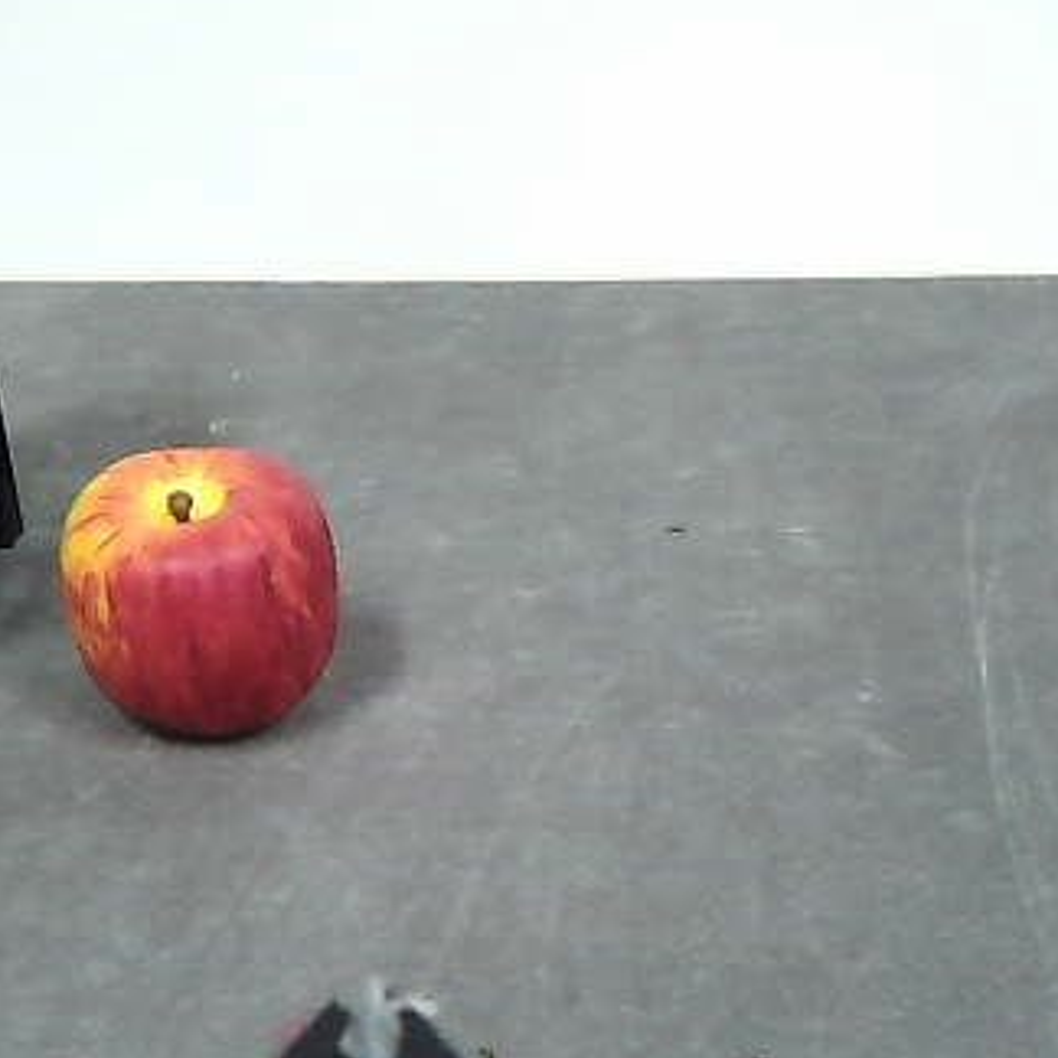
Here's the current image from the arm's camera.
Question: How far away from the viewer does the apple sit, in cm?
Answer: 35.0 cm

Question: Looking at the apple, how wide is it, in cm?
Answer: 6.8 cm

